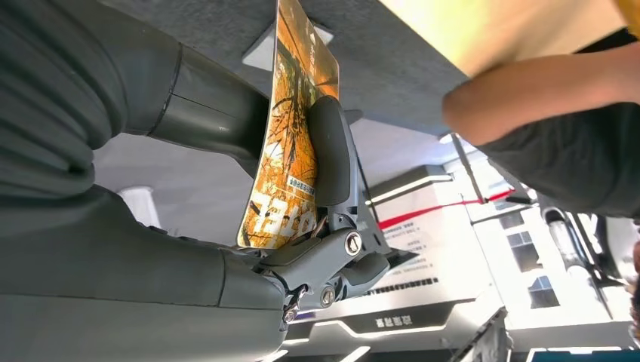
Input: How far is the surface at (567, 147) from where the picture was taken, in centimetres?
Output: I'd say 47.6 cm.
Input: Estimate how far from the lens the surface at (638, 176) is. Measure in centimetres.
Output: Its depth is about 47.6 cm.
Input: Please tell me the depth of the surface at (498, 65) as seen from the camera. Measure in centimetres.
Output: Roughly 40.7 cm from the viewpoint.
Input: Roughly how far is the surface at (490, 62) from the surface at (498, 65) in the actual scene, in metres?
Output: Roughly 0.017 m in a straight line.
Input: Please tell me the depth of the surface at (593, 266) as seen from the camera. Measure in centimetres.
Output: Close to 149.6 cm.
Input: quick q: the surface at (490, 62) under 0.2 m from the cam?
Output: No.
